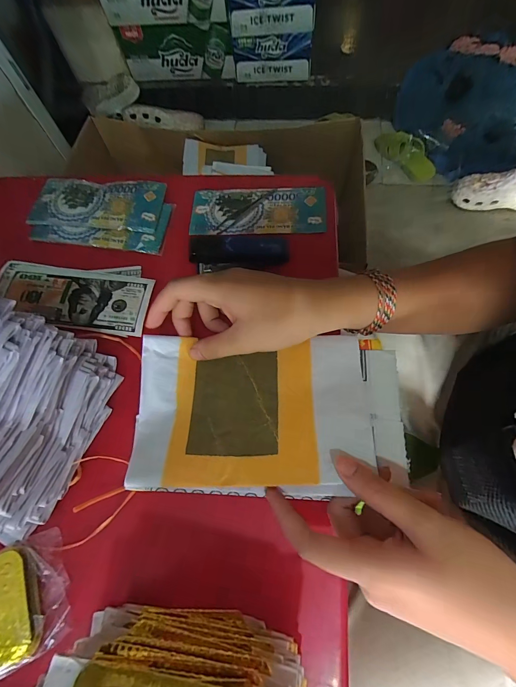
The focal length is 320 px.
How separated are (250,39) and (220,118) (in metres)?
0.26

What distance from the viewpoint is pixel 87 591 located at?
230 millimetres

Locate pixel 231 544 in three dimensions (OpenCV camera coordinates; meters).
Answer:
(-0.020, 0.150, 0.236)

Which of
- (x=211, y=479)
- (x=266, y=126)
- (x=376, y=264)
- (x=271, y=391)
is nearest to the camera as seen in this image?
(x=211, y=479)

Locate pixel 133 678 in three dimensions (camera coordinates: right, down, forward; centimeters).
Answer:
(-5.4, 14.7, 13.9)

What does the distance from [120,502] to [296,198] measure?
33.4 centimetres

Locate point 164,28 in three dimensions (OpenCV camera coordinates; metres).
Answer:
(-0.272, -0.923, 0.928)

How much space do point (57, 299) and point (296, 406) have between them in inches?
9.92

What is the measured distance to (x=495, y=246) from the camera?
0.29 metres

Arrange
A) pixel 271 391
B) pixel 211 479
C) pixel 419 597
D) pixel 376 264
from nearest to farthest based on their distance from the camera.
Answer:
1. pixel 419 597
2. pixel 211 479
3. pixel 271 391
4. pixel 376 264

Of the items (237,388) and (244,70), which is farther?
(244,70)

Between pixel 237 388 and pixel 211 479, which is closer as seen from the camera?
pixel 211 479

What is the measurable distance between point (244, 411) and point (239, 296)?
9.4 cm

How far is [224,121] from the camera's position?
115.6 centimetres

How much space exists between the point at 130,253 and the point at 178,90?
110.0 cm

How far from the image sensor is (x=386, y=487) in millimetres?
200

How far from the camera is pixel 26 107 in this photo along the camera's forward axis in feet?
2.18

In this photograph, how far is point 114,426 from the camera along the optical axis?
27.3 centimetres

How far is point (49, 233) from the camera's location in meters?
0.35

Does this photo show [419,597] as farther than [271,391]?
No

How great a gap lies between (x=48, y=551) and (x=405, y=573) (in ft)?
0.82

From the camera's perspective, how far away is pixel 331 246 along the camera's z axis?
31.7 centimetres

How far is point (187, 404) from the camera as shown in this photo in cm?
26.6
